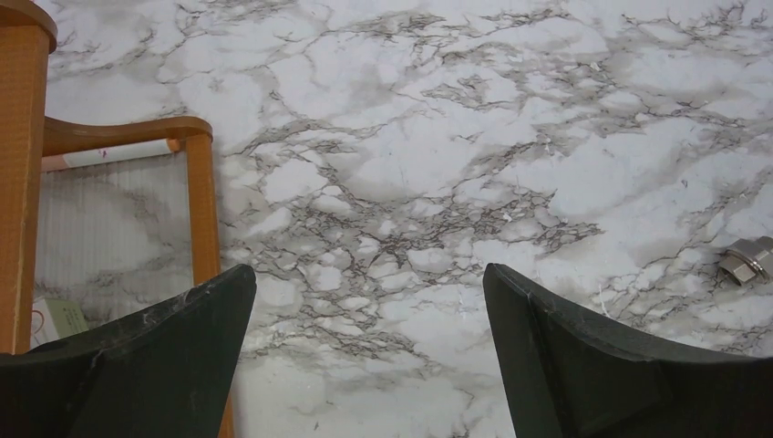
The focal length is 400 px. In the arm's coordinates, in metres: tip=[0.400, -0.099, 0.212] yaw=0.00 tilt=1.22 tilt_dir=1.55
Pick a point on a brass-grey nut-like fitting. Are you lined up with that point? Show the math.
Brass-grey nut-like fitting: at (747, 262)
Going straight down, the gripper lands at: (371, 324)
Offset right in the picture ≈ 0.317 m
Offset up in the picture ≈ 0.046 m
Picture right, in the arm's axes = (cos(yaw), sin(yaw)) = (cos(0.00), sin(0.00)) = (1.000, 0.000)
Picture up, in the arm's axes = (-sin(yaw), cos(yaw)) = (0.000, 1.000)
Move = offset right × picture right + offset up × picture up = 0.317 × (1.000, 0.000) + 0.046 × (0.000, 1.000) = (0.317, 0.046) m
New position = tip + move = (0.400, -0.099) + (0.317, 0.046) = (0.717, -0.053) m
Distance to move = √(0.317² + 0.046²) = 0.320 m
Lined up (within 0.02 m)? 0.320 ≥ 0.02, so no
